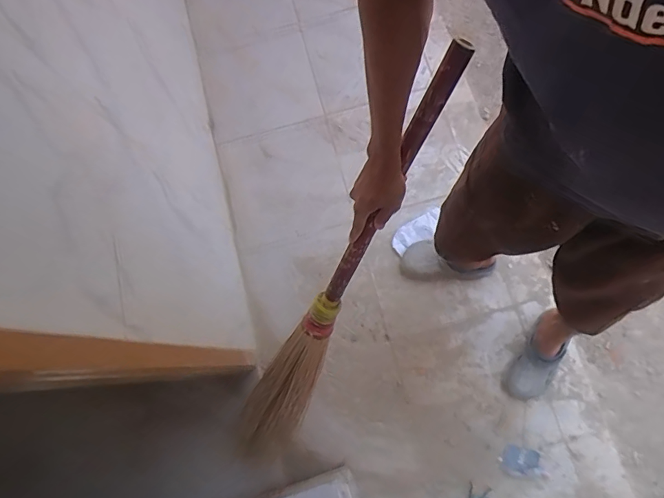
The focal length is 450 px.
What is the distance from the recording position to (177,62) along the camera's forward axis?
1.368 meters

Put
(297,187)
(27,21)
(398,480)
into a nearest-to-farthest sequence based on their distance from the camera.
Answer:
(27,21) < (398,480) < (297,187)

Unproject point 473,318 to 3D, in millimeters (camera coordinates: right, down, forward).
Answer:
(447, 218, 1404)

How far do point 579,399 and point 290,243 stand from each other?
1007 mm

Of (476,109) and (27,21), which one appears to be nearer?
(27,21)

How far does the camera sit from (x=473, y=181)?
0.674 meters

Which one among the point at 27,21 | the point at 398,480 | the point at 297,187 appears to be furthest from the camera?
the point at 297,187

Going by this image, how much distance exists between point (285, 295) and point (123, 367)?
2.522 ft

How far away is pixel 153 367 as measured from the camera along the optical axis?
0.738m

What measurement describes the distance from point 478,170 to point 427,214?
0.767 meters

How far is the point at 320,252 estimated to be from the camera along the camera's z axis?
1.446 m

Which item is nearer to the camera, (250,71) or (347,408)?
(347,408)

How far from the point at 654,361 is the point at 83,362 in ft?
4.923

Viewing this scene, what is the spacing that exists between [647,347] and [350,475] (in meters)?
0.989

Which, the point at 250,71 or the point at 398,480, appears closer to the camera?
the point at 398,480

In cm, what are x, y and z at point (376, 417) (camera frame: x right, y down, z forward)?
(13.3, 50.6, 134.1)

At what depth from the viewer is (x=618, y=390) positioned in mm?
1296

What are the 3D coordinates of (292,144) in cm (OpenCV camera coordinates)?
(-13.9, -37.6, 160.2)

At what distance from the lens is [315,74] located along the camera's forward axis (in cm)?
164.3

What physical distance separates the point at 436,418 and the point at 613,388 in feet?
1.723

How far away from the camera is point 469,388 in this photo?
1.349m

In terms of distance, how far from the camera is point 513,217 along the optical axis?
676 millimetres

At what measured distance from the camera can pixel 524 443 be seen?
1308mm
